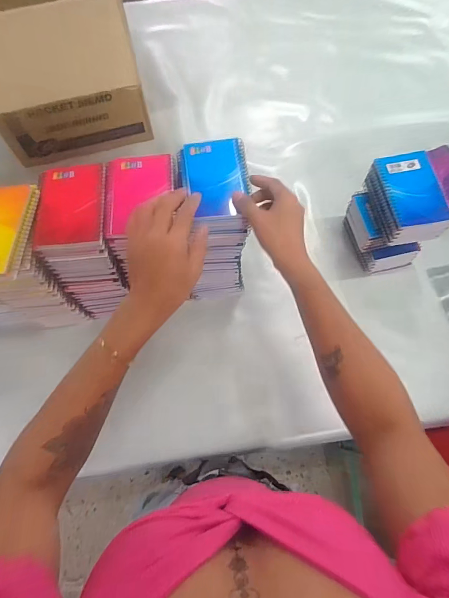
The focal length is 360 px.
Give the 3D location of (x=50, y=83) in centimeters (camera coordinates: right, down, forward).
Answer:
(-30.0, -36.9, 61.5)

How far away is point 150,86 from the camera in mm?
920

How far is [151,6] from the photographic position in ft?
3.343

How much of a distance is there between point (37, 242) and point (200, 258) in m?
0.233

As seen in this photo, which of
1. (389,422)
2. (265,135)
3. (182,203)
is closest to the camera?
(389,422)

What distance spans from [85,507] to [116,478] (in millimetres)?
138

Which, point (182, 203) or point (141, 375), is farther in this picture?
point (141, 375)

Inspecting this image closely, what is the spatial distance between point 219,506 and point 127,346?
0.184 metres

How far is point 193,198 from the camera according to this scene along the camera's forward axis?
0.428 metres

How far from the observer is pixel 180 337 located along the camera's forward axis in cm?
66.0

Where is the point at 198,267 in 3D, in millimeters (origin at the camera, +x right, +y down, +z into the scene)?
(-31, -38, 425)

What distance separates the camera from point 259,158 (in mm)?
868

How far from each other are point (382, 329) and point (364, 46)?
89.7 centimetres

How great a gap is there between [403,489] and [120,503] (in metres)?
1.315

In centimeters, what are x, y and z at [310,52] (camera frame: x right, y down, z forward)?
(25.5, -73.3, 107.1)

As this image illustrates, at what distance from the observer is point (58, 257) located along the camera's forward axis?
0.490m

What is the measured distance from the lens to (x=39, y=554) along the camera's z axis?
11.47 inches

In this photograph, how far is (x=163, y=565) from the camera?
247 mm

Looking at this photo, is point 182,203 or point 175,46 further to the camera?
point 175,46

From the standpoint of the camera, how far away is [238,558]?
27.9 cm

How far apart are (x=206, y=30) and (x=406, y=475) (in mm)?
1210

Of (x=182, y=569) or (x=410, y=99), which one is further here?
(x=410, y=99)

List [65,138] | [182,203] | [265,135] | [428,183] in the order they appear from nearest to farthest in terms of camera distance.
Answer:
[182,203], [428,183], [65,138], [265,135]
